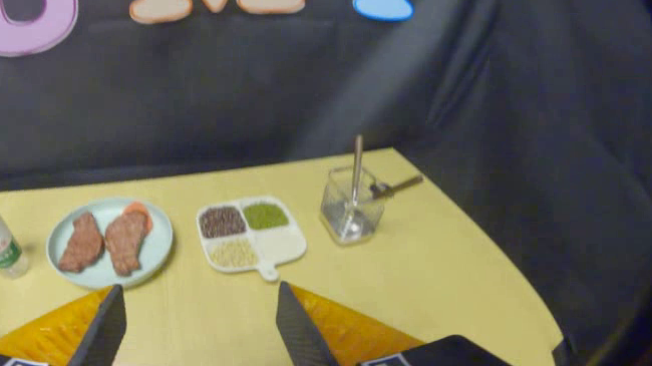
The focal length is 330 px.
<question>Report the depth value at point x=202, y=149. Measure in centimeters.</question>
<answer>72.7 centimeters</answer>
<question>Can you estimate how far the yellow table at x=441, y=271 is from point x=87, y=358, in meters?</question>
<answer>0.527 meters</answer>
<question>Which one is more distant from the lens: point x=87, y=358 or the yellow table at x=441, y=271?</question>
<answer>the yellow table at x=441, y=271</answer>
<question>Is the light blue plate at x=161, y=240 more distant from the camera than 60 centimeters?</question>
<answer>no</answer>
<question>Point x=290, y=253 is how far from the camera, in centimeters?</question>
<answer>49.1 centimeters</answer>
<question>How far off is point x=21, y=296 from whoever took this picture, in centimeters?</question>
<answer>29.3 centimeters</answer>
